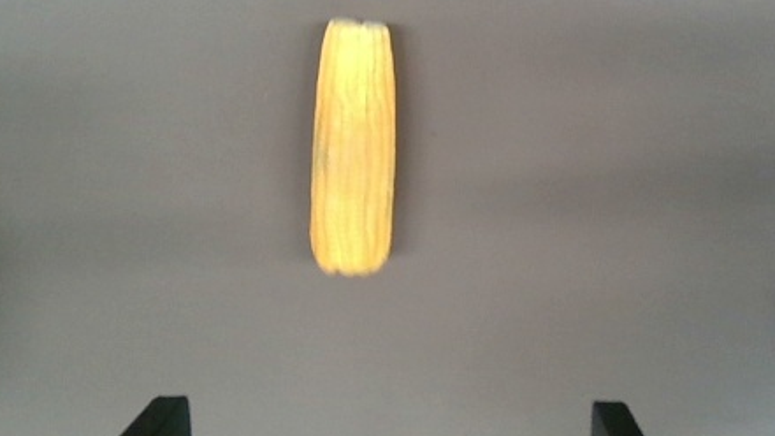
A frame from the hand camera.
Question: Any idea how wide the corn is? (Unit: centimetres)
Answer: 4.7 centimeters

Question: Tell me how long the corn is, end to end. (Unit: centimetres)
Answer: 15.2 centimeters

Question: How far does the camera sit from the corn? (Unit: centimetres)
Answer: 38.5 centimeters

